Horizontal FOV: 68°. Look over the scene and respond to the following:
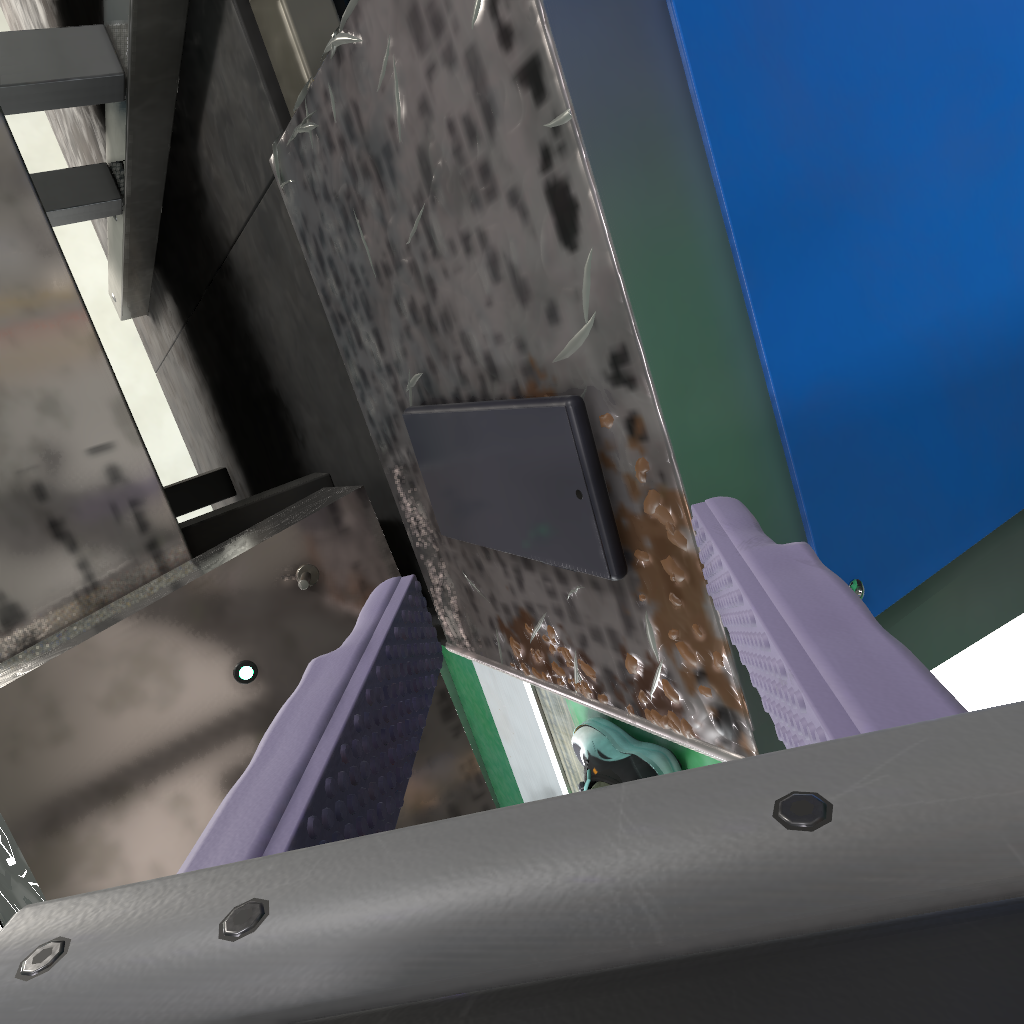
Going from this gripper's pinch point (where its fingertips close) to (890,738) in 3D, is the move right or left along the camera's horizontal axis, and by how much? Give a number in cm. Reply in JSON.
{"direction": "right", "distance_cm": 2.2}

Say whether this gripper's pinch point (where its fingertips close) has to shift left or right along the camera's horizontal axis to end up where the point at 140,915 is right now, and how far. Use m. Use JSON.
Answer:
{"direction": "left", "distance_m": 0.048}

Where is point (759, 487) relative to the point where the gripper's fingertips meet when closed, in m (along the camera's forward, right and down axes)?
(0.085, 0.076, -0.026)

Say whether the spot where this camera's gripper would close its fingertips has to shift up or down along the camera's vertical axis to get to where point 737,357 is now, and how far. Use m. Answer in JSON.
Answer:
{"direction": "up", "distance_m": 0.071}

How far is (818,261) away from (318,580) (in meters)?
0.33

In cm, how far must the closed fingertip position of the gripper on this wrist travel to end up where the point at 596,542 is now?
10.7

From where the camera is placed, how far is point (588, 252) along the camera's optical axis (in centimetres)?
24.6

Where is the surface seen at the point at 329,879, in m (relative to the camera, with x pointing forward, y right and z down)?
(0.071, -0.017, 0.034)

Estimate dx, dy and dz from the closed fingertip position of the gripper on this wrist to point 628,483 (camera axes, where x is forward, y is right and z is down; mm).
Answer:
(90, 30, -28)

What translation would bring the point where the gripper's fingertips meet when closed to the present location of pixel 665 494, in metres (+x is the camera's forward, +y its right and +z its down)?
(0.075, 0.040, -0.023)

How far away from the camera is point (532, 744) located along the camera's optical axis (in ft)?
4.62

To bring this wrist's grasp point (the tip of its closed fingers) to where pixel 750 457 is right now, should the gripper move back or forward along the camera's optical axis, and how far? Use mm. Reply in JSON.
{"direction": "forward", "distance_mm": 83}

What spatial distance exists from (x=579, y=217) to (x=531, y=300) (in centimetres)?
4.4

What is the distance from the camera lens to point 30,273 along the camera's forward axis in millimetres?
468

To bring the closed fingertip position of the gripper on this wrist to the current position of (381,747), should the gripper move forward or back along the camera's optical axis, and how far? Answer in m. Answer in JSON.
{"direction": "back", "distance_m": 0.049}

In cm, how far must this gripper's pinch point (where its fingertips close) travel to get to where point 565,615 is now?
17.1

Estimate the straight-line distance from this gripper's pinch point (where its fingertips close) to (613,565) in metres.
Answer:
0.11

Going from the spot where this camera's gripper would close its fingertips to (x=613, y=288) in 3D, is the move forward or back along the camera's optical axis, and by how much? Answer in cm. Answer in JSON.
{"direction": "forward", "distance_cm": 5.8}

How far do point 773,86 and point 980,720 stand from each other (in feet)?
0.87

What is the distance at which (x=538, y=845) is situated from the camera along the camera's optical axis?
6.8 centimetres
